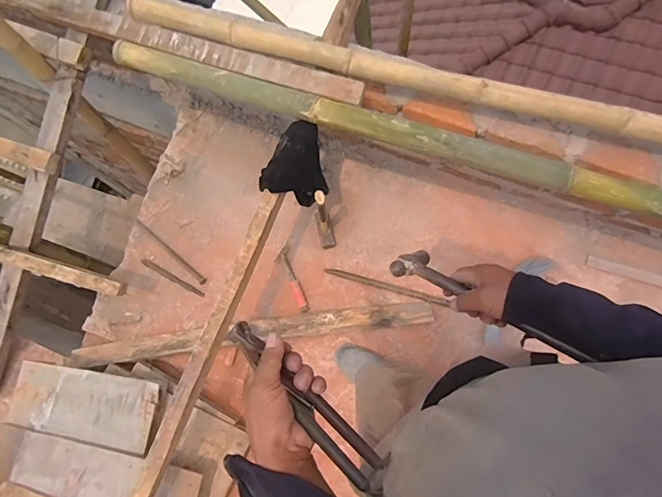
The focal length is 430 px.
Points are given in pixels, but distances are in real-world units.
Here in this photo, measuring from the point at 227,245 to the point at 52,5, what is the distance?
2.856 feet

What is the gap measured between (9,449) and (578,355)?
1.47 meters

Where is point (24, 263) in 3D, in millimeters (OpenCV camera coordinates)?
(-924, 45, 1286)

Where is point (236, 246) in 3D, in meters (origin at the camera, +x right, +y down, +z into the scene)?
(-0.327, -0.005, 1.480)

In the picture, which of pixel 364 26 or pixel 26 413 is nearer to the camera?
pixel 26 413

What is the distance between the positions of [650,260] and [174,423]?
1.50 m

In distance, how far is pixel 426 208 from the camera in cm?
147.9

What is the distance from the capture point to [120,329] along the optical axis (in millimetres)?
1436

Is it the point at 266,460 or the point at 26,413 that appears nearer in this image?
the point at 266,460

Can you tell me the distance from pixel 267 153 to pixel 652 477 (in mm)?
1459

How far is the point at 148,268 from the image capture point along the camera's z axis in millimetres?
1495

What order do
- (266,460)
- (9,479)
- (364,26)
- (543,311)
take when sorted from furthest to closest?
(364,26), (9,479), (543,311), (266,460)

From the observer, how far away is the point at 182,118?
1.58m

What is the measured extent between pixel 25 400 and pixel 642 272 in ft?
6.31

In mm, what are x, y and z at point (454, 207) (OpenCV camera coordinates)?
(425, -141, 1472)

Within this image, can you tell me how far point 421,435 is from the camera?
453 mm

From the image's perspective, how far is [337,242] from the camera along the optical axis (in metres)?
1.46

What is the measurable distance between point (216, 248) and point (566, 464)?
1.35 metres

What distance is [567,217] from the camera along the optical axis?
4.647ft

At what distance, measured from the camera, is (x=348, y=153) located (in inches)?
60.58

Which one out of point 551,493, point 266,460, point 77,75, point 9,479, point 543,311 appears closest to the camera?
point 551,493

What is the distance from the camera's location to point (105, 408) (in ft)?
4.09

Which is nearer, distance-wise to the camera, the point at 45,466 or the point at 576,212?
the point at 45,466
